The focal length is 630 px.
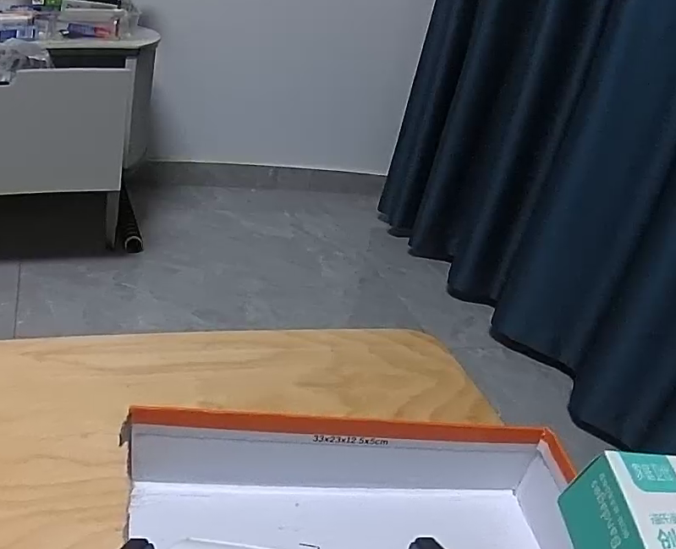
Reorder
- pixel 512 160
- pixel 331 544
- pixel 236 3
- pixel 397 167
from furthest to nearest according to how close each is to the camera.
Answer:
pixel 397 167, pixel 236 3, pixel 512 160, pixel 331 544

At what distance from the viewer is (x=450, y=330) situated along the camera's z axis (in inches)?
51.15

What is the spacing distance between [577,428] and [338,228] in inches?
30.80

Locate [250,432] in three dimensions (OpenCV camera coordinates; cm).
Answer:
(-4.1, 7.3, 28.6)

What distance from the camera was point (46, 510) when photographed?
262 mm

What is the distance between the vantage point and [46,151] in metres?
1.00

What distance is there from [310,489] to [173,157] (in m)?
1.42

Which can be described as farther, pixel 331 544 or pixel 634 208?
pixel 634 208

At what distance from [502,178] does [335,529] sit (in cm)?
111.3

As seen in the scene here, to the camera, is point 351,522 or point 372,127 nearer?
point 351,522

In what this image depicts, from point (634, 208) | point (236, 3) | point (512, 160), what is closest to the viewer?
point (634, 208)

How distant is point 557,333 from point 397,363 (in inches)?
34.70

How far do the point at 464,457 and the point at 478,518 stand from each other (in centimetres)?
3.5

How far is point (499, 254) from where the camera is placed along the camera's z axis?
1.37 meters

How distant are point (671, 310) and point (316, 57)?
3.461ft

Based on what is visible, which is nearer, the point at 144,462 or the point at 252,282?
the point at 144,462

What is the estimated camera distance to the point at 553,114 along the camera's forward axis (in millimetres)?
1222

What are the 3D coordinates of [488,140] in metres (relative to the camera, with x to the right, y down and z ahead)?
(0.335, -0.308, 1.373)

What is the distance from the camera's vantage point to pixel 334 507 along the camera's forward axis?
30.2cm

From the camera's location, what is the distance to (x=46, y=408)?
32.2cm

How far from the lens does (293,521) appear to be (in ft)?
0.94

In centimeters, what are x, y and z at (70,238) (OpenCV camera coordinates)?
(-56.5, -9.4, 127.1)

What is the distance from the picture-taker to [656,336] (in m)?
0.98
